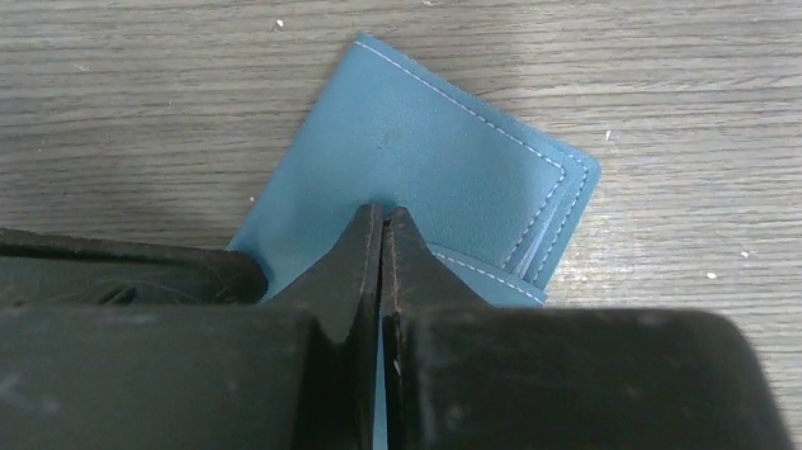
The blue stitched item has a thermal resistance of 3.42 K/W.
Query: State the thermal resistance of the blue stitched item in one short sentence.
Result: Its thermal resistance is 3.42 K/W.
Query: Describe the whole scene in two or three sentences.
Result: A blue, leather-like folded item with pale stitching along its edges lies on a greyish wood-grain surface. Dark gripper fingers reach in from the bottom of the view and cover part of it. A few tiny pale specks are scattered over the surface.
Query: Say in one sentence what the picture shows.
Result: The picture shows a robot gripper's dark fingers over a blue stitched wallet-like item on a wood-grain surface.
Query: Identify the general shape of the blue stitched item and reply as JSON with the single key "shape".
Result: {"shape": "rectangular"}
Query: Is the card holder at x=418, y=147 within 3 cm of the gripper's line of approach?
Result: Yes.
